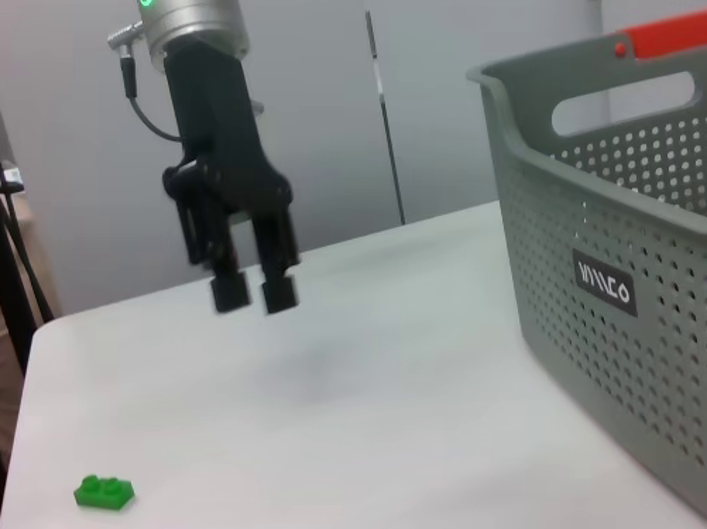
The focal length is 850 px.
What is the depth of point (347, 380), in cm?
60.1
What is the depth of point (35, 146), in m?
0.92
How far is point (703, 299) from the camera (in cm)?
35.8
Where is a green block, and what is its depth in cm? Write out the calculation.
Location: (105, 494)
Edges: (77, 489), (134, 496)
Span in the image = sqrt((134 - 77)**2 + (496 - 489)**2) = 57 px
Physical span ~ 3.4 cm
Depth = focal length * physical span / span in the image = 850 * 3.4 / 57 = 50.7 cm
